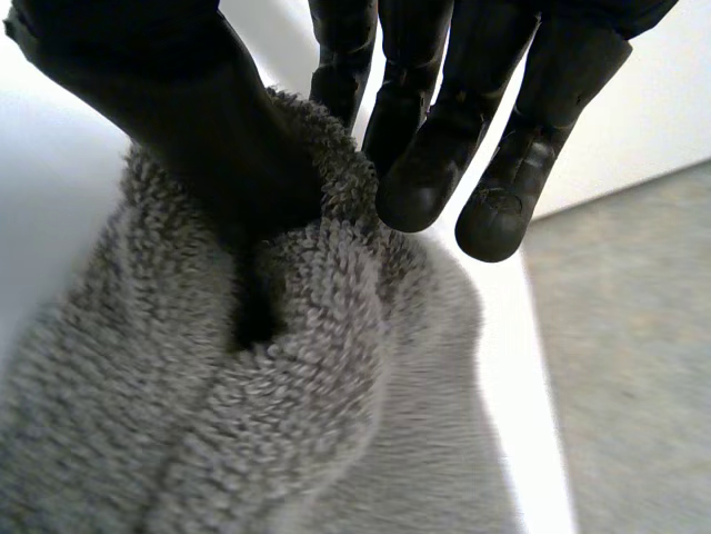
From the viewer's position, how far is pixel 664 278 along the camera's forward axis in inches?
25.56

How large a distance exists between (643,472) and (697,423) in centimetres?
8.8

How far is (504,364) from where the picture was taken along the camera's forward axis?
484 millimetres

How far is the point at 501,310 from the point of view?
0.55m

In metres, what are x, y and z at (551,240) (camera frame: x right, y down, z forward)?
(0.369, -0.041, 0.804)

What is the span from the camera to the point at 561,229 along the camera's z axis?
2.648 feet

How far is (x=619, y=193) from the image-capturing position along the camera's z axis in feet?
2.53

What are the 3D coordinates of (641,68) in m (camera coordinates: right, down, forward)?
(0.403, -0.271, 0.602)

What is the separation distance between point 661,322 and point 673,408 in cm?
12.5

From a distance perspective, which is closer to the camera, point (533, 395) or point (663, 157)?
point (533, 395)

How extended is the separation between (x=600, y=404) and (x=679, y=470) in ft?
0.36

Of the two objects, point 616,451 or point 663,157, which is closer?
point 616,451

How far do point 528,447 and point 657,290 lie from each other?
357 millimetres

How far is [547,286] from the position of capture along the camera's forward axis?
758mm

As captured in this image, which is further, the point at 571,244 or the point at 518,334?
the point at 571,244

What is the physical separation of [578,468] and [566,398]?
3.78 inches

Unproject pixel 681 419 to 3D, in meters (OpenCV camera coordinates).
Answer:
(0.413, 0.196, 0.542)

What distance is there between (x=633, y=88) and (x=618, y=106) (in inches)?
1.18

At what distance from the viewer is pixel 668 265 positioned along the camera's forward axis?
657 millimetres

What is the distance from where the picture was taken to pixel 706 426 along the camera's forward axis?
1.721ft

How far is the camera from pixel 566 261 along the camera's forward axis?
76.3 cm
